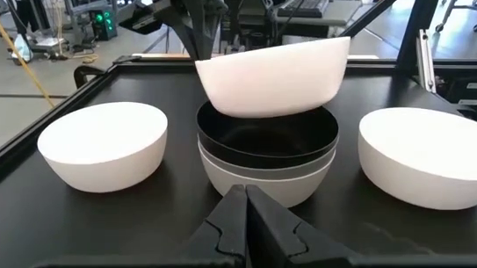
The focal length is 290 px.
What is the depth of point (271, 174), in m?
0.268
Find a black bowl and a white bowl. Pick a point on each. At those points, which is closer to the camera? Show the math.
Black bowl: pixel (278, 142), depth ~ 37.8 cm
White bowl: pixel (103, 144), depth ~ 42.7 cm
Depths: 37.8 < 42.7
Closer to the camera: black bowl
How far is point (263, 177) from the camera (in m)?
0.271
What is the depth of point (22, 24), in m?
3.804
